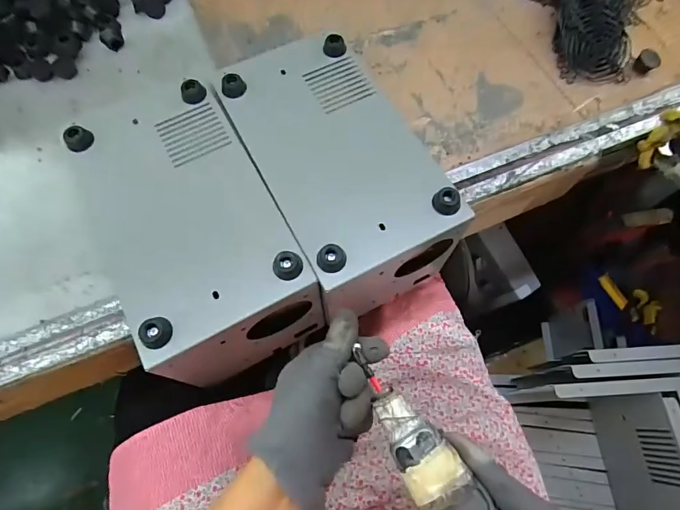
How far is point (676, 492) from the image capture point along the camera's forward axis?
45.9 centimetres

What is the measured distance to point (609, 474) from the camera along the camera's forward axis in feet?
1.876

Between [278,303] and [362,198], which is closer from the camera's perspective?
[278,303]

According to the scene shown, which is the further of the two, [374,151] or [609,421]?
[609,421]

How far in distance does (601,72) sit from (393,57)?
0.225 meters

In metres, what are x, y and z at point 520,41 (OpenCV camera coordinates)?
(0.208, -0.246, 0.470)

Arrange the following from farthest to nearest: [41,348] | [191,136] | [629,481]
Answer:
[629,481]
[191,136]
[41,348]

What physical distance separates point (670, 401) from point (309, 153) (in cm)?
48.9

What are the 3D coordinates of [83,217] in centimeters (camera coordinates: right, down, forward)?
(-24.7, -3.6, 39.2)

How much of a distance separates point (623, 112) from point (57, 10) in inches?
24.39

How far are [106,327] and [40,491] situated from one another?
42.56 inches

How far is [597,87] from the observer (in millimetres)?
444

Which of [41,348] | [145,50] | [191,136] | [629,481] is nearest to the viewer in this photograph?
[41,348]

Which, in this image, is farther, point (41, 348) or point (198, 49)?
point (198, 49)

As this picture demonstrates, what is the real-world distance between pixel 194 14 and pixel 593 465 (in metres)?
0.803

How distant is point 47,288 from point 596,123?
0.553 meters

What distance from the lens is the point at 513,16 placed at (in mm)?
482

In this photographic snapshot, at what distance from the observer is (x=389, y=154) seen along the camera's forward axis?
402 millimetres

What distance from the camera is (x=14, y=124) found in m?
0.432

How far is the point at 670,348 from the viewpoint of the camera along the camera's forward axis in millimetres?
490

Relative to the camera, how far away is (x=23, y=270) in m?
0.366

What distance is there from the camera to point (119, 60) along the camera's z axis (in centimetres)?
46.0

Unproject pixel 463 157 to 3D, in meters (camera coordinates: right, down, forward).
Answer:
(0.125, -0.099, 0.415)
